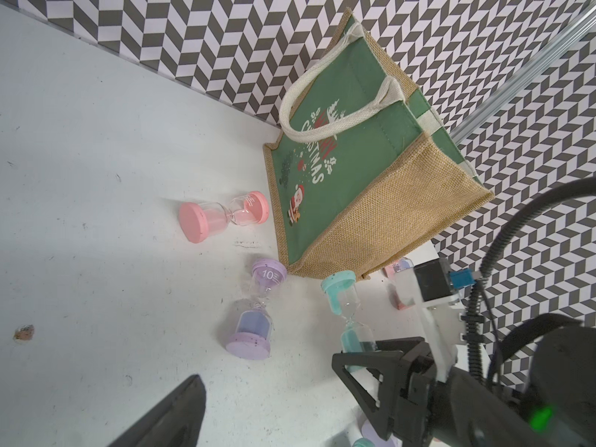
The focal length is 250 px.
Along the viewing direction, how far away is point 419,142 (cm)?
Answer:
22 centimeters
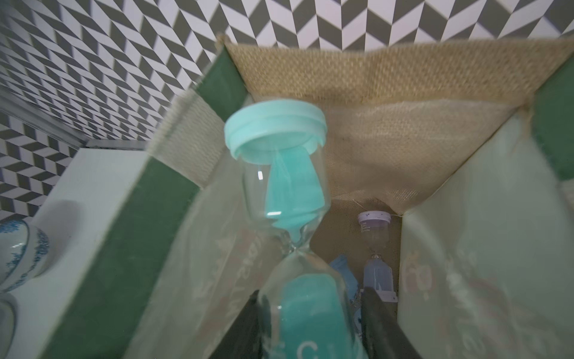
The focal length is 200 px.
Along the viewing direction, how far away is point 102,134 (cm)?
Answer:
45 centimeters
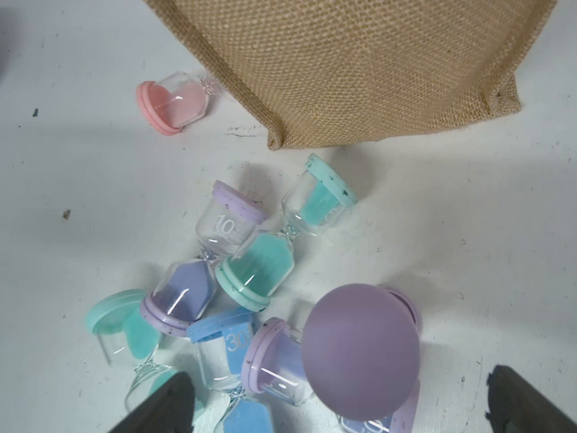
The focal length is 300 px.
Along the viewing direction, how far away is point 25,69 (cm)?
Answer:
38 centimeters
